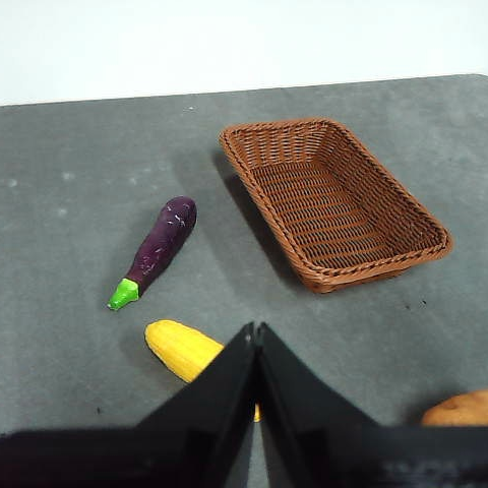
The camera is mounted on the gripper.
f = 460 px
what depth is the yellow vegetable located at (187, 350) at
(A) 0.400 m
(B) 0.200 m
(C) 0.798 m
A
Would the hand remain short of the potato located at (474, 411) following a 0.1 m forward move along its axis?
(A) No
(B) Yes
B
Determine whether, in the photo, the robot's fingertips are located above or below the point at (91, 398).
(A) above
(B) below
A
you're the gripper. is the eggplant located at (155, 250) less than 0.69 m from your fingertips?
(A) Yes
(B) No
A
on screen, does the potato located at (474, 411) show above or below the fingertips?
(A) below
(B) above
A
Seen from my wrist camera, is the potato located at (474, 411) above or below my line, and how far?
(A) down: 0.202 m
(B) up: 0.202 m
A
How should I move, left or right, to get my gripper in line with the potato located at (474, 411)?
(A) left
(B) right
B
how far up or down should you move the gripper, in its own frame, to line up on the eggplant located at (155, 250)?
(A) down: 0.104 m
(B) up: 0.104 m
A
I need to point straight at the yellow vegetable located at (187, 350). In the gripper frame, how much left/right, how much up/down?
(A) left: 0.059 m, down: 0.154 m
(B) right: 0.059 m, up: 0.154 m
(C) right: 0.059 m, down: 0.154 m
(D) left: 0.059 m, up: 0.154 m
A
